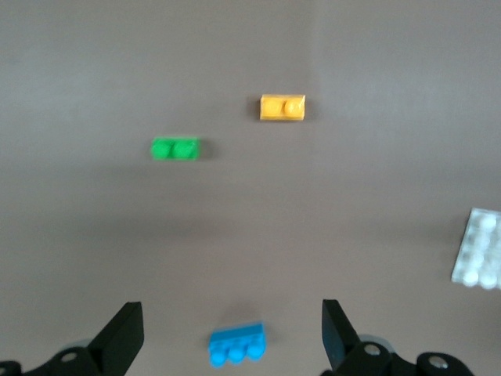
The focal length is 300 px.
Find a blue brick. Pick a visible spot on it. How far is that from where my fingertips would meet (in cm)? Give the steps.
Where the fingertips would meet: pixel (233, 306), depth ~ 16.4 cm
Blue brick: pixel (237, 346), depth ~ 50.3 cm
Ahead = object depth - fingertip depth = 50.3 - 16.4 = 33.9 cm
Right of the fingertips ~ -1.5 cm
Down from the fingertips ~ 19.6 cm
Straight-line distance = sqrt(ahead**2 + right**2 + down**2) = sqrt(33.9**2 + (-1.5)**2 + 19.6**2) = 39.2 cm
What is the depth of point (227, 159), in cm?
48.7
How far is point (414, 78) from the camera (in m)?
0.46
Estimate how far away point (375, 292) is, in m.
0.53
